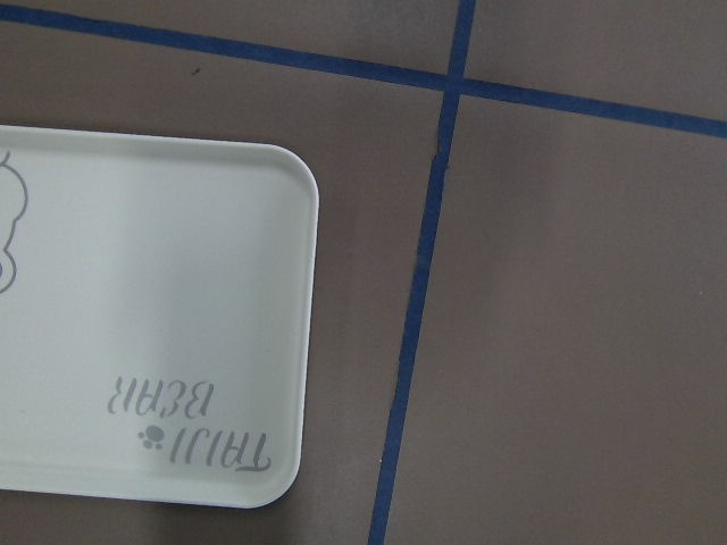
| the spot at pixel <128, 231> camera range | 32.9 cm |
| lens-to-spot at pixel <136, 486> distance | 33.2 cm |
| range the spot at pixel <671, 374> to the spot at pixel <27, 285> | 41.3 cm |
